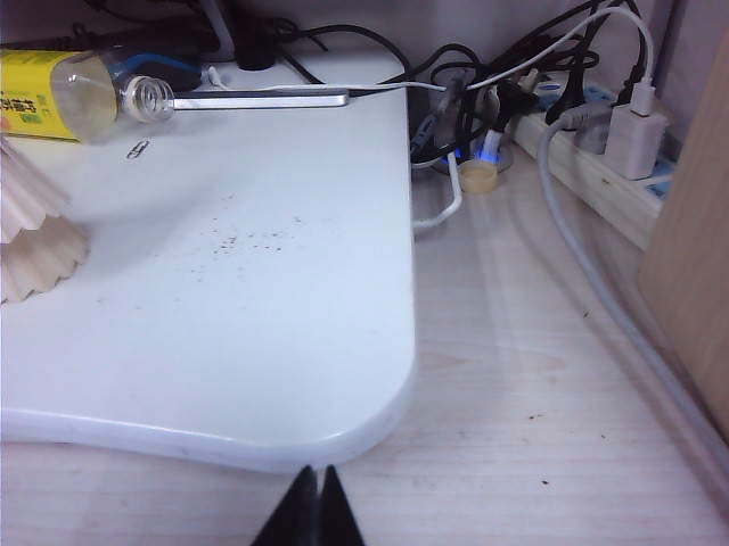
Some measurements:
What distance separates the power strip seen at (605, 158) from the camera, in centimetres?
37.0

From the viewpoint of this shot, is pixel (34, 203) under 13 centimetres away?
no

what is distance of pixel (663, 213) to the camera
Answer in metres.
0.287

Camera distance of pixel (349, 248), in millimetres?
272

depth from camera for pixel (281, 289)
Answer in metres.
0.249

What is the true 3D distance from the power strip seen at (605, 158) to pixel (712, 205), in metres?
0.133

